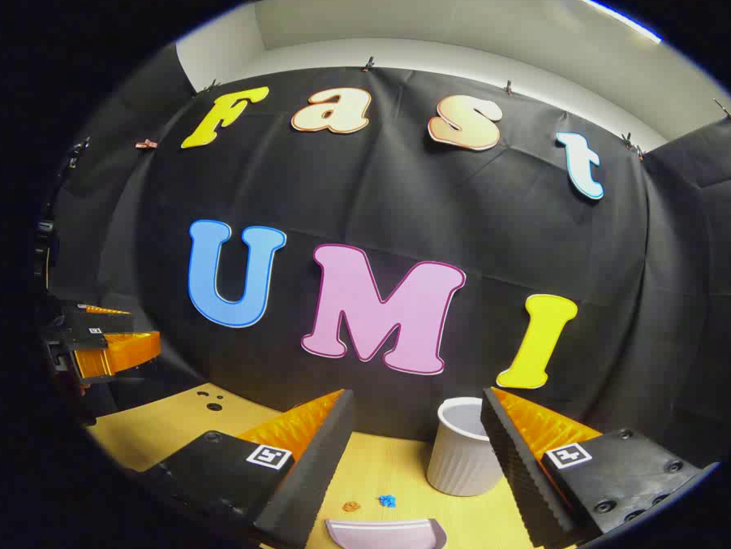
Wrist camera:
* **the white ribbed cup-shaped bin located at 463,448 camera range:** 354 mm
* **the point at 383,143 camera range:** 557 mm
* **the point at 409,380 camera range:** 585 mm
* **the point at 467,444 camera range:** 350 mm
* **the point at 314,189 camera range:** 587 mm
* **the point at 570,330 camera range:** 511 mm
